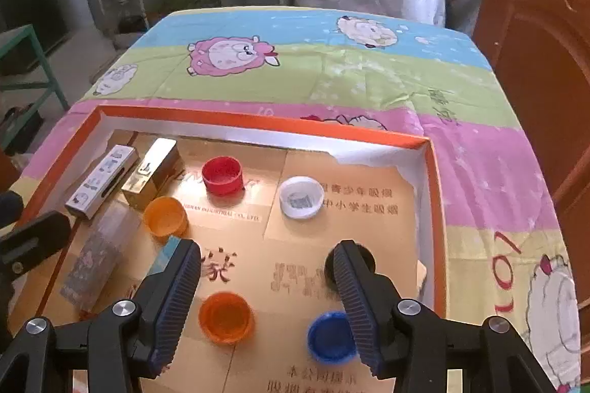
<question>If the picture were mirrored top-to-bottom, would the orange cap located at (x=225, y=315) then sit nearer the top edge than the white cap located at (x=299, y=194)?
Options: no | yes</question>
<answer>yes</answer>
<question>If someone viewed this photo upside down, would the orange cap located at (x=225, y=315) look lower than the white cap located at (x=299, y=194) to them?
Options: no | yes</question>
<answer>no</answer>
